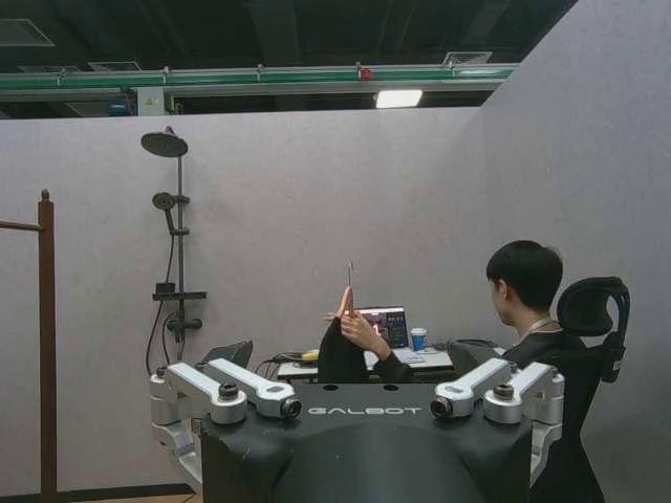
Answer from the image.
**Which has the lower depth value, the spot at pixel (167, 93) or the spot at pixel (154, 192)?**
The spot at pixel (154, 192)

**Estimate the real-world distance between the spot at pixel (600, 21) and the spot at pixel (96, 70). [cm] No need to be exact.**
Approximately 483 cm

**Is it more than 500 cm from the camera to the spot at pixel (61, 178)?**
No

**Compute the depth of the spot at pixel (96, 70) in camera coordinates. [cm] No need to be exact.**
Approximately 450 cm

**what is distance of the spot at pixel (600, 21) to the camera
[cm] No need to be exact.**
Approximately 147 cm

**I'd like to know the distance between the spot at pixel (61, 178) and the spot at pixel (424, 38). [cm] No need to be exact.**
Approximately 409 cm

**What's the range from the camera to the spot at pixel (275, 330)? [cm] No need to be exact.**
Approximately 236 cm

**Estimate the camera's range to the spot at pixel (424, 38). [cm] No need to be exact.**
Approximately 471 cm

